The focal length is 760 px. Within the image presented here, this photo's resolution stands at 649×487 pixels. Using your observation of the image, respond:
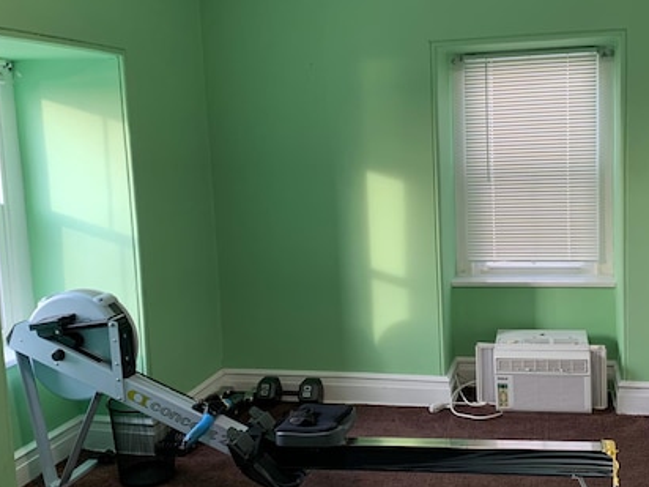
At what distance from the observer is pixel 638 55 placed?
3566mm

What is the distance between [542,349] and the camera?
12.8 feet

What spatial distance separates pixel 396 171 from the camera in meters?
4.01

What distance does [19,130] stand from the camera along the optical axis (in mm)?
3760

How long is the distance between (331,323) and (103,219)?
4.42 ft

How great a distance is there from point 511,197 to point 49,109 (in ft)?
8.03

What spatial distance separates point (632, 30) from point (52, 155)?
2867 mm

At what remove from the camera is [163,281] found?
391 centimetres

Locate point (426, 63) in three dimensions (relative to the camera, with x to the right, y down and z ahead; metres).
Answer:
(0.53, -0.93, 3.87)

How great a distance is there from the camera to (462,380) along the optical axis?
4335 millimetres

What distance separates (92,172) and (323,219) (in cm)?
121

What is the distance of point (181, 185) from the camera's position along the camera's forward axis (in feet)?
13.3

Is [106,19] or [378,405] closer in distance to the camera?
[106,19]

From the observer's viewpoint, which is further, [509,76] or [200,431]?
[509,76]

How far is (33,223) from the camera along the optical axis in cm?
383

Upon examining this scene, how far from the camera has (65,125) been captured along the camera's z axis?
3.69m

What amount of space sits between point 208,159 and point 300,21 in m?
0.92

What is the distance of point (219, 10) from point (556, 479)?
2.93 metres

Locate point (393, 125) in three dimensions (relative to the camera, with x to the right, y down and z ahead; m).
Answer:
(0.36, -0.62, 3.97)

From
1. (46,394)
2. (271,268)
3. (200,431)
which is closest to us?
(200,431)

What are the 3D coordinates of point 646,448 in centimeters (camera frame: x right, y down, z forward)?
(149, 95, 341)

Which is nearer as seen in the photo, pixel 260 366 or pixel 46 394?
pixel 46 394

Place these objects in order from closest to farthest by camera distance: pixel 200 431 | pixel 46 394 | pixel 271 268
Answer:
1. pixel 200 431
2. pixel 46 394
3. pixel 271 268
